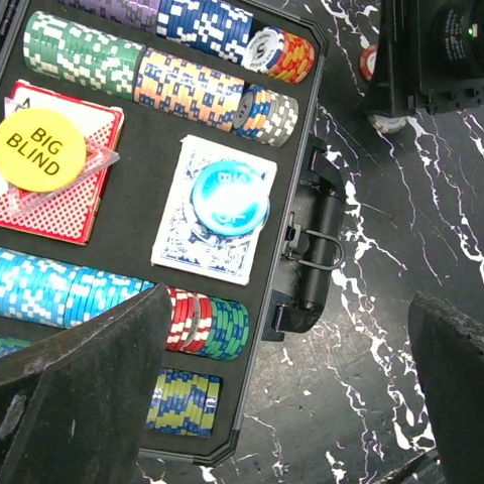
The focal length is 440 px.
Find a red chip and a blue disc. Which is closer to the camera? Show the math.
Red chip: at (364, 55), depth ~ 40.2 cm
Blue disc: at (227, 194), depth ~ 28.2 cm
Comparison: 28.2 < 40.2
Answer: blue disc
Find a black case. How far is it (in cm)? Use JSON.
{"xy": [114, 251], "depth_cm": 28.2}
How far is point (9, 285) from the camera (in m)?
0.249
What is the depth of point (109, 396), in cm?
10.1
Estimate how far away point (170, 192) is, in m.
0.289
